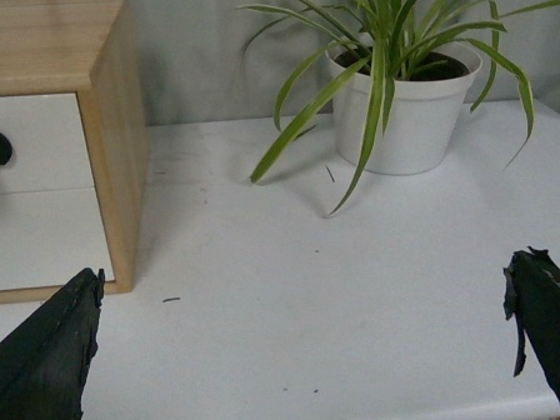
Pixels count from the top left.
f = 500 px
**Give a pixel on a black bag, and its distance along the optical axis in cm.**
No black bag visible

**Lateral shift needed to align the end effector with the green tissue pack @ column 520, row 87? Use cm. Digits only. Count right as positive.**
Not in this picture

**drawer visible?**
Yes

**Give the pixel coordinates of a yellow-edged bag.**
Not found

